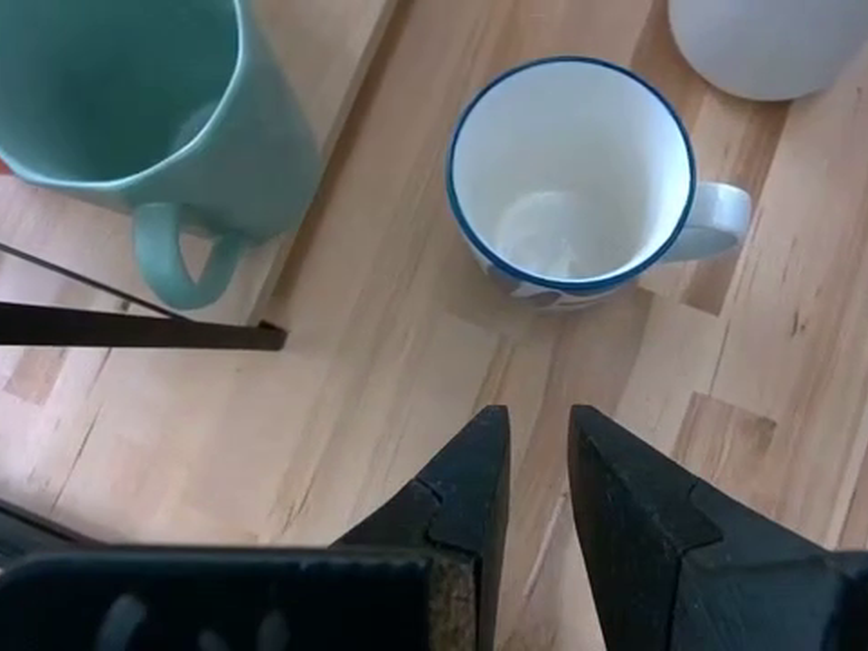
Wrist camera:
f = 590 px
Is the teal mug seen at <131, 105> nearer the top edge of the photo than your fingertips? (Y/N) Y
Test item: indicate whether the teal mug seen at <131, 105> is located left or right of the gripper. left
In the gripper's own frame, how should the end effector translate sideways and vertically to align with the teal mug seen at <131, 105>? left by 6.0in and up by 2.4in
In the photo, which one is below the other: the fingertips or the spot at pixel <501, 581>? the spot at pixel <501, 581>
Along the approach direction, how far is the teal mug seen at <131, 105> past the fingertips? approx. 5.9in
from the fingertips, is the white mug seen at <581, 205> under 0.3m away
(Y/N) Y
